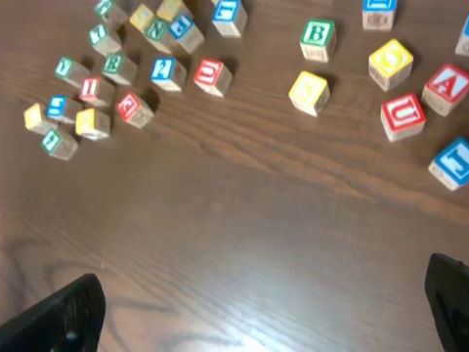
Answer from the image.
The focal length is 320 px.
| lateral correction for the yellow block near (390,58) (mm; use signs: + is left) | -128 |
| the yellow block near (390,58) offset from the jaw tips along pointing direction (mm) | 247 |
